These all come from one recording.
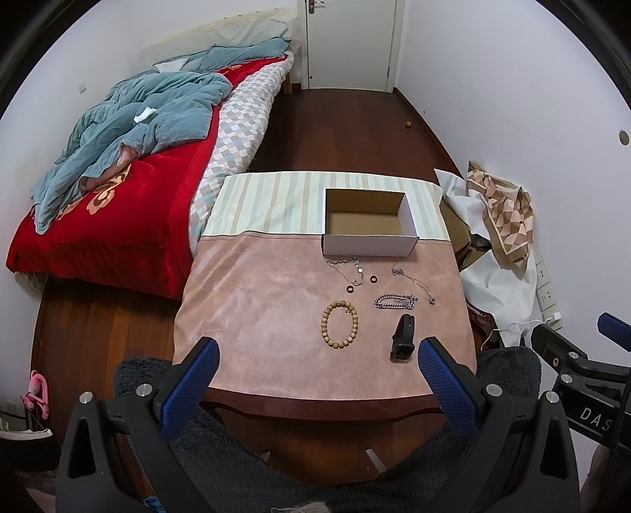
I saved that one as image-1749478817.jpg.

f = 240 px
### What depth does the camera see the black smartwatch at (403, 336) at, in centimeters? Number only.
35.6

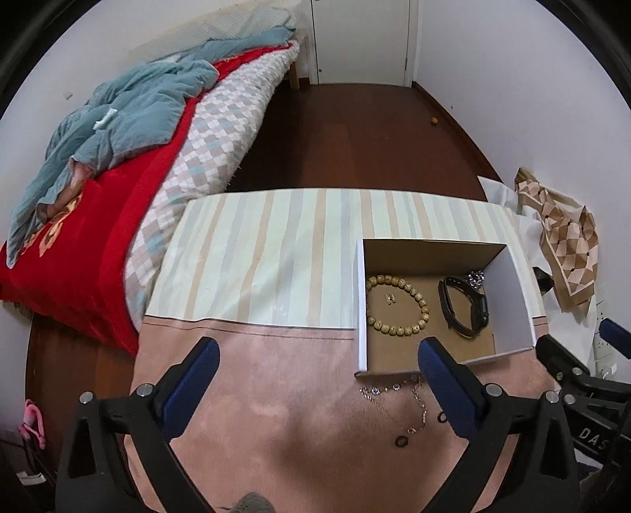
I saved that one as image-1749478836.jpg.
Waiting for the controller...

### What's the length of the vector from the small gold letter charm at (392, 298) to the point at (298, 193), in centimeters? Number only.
20.8

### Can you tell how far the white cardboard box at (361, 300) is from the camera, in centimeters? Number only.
19.3

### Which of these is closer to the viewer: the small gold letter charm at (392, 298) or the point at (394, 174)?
small gold letter charm at (392, 298)

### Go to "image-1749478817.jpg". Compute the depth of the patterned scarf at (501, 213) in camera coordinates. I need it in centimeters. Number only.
75.8

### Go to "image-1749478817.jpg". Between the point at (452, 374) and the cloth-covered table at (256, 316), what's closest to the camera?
point at (452, 374)

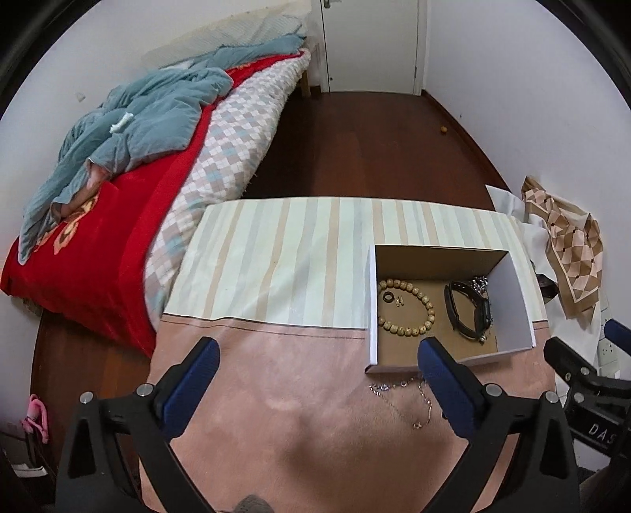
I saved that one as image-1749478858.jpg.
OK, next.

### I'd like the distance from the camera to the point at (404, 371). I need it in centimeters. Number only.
22.6

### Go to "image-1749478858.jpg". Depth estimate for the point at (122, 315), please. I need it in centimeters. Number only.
31.6

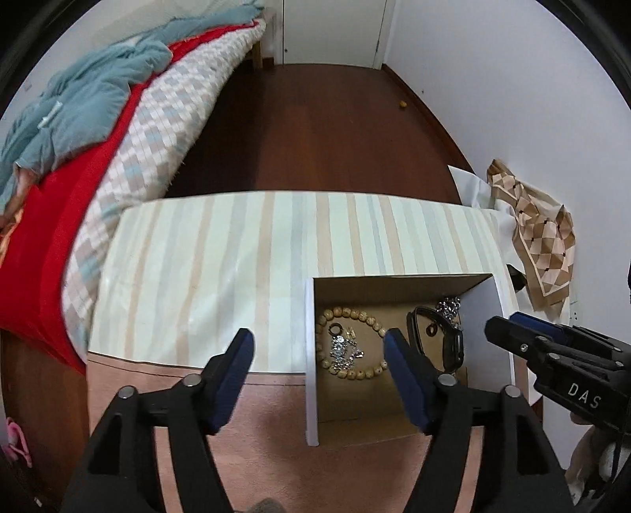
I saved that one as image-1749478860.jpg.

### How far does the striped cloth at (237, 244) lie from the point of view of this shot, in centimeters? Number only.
25.9

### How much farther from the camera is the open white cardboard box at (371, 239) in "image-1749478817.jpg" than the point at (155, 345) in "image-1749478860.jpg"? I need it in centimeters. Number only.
22.7

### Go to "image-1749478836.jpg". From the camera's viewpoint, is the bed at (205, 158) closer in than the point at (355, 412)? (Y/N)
N

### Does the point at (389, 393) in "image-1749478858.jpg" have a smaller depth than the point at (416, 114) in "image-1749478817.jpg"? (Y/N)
Y

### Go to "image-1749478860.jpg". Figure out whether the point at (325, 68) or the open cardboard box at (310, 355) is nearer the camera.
open cardboard box at (310, 355)

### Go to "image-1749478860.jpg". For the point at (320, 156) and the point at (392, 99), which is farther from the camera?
point at (392, 99)

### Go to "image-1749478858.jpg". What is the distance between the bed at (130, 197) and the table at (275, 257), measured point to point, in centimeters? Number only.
34.8

